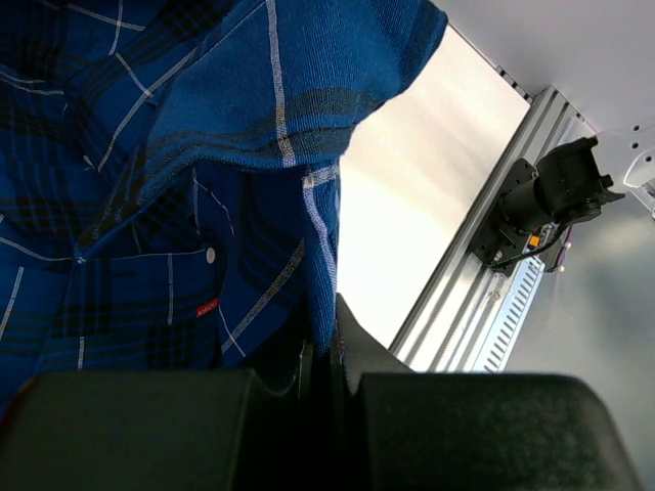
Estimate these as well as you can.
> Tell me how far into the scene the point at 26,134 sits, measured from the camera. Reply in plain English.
The point at 26,134 sits 34 centimetres from the camera.
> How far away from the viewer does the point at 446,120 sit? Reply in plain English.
Measured from the camera, the point at 446,120 is 58 centimetres away.
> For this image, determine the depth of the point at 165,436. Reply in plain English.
The range from the camera to the point at 165,436 is 3 centimetres.
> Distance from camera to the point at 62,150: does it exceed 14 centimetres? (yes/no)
Yes.
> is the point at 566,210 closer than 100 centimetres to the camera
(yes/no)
Yes.
